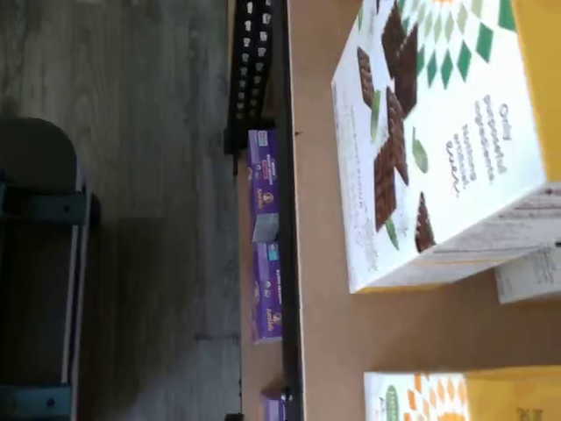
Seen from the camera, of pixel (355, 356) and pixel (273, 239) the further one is pixel (273, 239).
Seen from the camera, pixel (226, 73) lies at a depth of 1151 mm.
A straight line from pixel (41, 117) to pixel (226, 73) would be 387 mm long.
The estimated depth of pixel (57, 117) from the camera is 1071 mm.
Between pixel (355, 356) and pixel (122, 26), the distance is 1061 mm.
